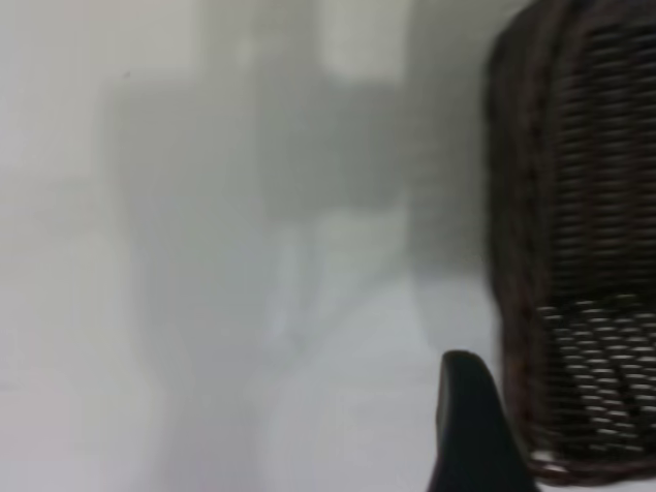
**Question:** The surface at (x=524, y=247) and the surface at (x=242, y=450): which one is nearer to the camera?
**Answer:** surface at (x=524, y=247)

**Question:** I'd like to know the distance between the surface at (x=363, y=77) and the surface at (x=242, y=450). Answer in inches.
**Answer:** 8.1

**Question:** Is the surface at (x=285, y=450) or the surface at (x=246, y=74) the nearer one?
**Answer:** surface at (x=246, y=74)

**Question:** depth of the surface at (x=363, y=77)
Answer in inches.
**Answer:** 11.5

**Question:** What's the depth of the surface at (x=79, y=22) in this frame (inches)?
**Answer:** 10.6

